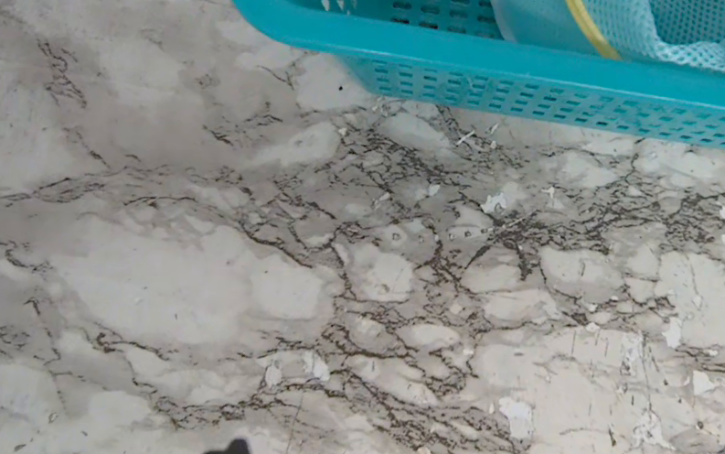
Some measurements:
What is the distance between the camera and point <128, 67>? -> 31.9 cm
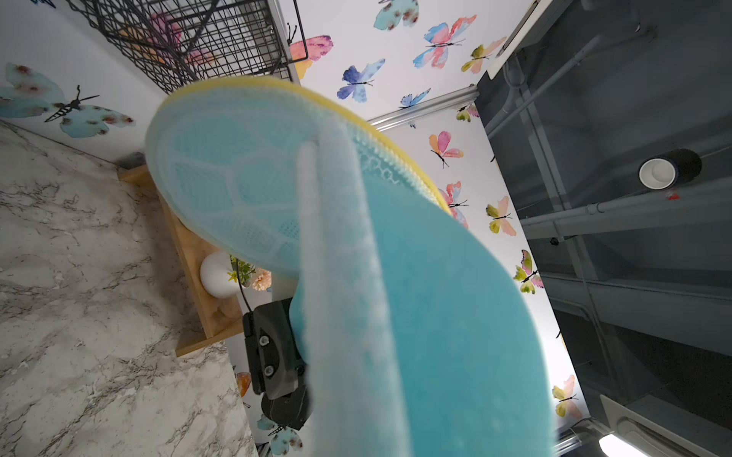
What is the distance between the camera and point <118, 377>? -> 39.6 cm
